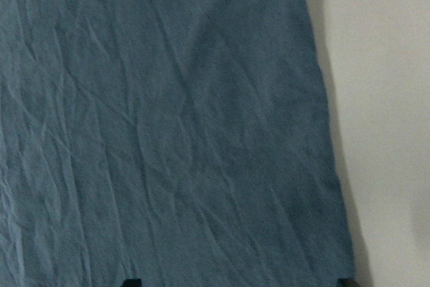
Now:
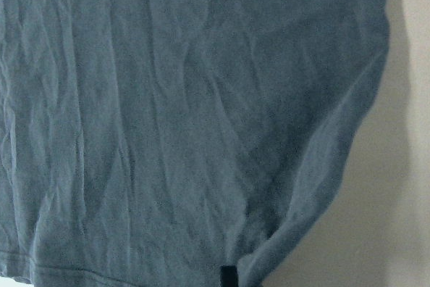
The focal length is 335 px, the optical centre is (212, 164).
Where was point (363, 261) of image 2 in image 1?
out of view
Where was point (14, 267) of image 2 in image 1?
out of view
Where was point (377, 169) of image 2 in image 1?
out of view
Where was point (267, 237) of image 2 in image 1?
out of view
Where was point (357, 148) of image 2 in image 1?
out of view
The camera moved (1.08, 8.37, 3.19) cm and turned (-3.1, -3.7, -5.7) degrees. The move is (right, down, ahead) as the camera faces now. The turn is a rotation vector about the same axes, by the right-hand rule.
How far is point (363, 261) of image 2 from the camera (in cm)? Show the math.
Same point in image 1: out of view, so can't triangulate
Estimated depth ~ 17.2 cm
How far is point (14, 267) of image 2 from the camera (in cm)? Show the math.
Same point in image 1: out of view, so can't triangulate
Estimated depth ~ 30.5 cm
